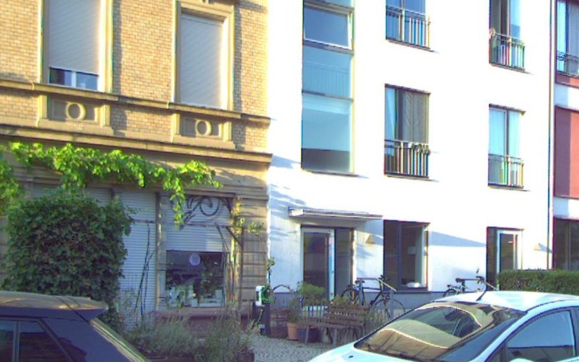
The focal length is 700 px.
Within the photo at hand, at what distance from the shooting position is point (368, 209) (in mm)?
17921

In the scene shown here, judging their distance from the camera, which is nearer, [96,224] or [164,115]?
[96,224]

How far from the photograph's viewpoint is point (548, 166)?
22.7m

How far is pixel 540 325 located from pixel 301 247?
49.2 ft

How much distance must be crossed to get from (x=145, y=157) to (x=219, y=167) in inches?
77.4

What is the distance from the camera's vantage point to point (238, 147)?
55.2 feet

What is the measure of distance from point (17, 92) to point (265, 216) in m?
6.10

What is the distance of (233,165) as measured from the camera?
17022 mm

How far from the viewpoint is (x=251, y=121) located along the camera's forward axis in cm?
1737

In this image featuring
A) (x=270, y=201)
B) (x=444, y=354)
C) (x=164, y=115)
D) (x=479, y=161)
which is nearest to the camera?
(x=444, y=354)

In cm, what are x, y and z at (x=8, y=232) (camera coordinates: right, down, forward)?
(-309, 55, 781)

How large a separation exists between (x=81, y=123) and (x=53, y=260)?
7.78 metres

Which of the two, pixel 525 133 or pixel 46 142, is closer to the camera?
pixel 46 142

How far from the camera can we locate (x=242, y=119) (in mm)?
17238

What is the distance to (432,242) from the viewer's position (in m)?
19.8

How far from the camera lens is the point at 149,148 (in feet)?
52.3

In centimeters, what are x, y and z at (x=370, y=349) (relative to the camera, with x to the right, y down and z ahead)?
(66, 130, 555)

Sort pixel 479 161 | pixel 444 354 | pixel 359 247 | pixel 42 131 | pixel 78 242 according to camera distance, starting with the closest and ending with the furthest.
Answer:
pixel 444 354, pixel 78 242, pixel 42 131, pixel 359 247, pixel 479 161

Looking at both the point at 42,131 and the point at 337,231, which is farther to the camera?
the point at 337,231

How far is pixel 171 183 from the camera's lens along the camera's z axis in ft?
50.5

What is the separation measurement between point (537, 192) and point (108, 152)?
1364 cm

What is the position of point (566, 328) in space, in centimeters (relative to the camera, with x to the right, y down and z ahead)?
(234, 119, 579)

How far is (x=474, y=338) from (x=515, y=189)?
664 inches
